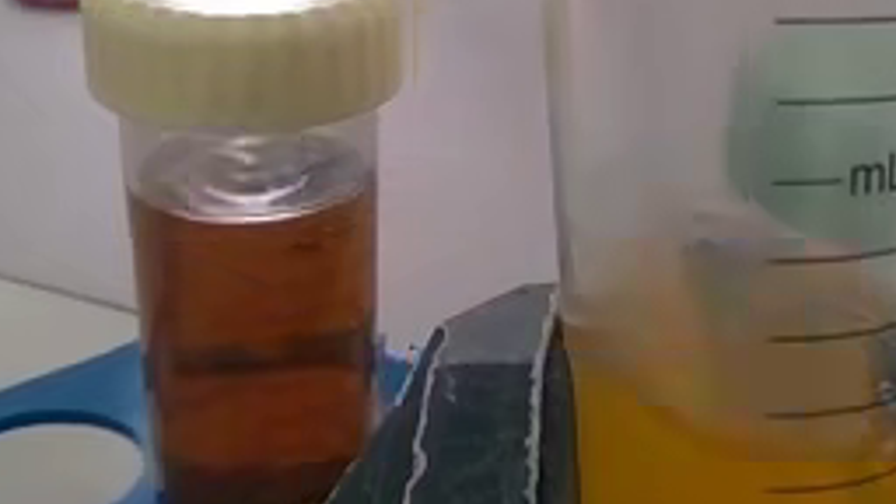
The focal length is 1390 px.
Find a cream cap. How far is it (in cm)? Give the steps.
Position in the image: (260, 33)
Endpoints: (85, 33), (404, 33)
Size in the image = 404 - 85 = 319 px
Physical size ≈ 3.4 cm
Depth = focal length * physical size / size in the image = 1390 * 3.4 / 319 = 14.8 cm
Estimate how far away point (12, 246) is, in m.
0.325
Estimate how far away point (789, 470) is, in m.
0.080
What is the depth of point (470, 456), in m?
0.071
